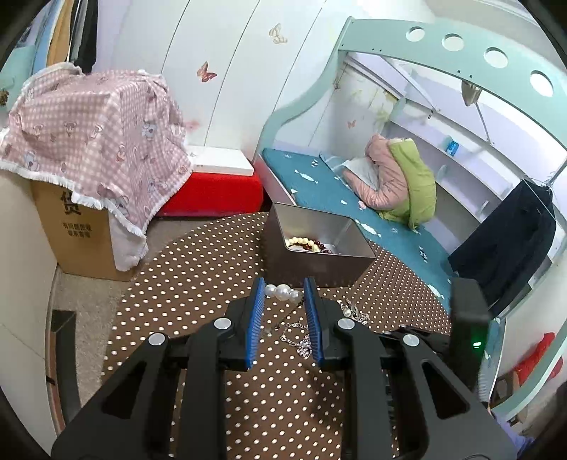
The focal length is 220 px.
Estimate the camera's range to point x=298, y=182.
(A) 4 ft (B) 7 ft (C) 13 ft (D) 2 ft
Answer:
A
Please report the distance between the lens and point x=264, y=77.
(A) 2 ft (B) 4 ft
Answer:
B
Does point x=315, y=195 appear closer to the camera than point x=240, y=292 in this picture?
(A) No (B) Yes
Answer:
A
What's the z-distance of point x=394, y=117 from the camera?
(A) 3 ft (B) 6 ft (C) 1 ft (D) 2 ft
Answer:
B
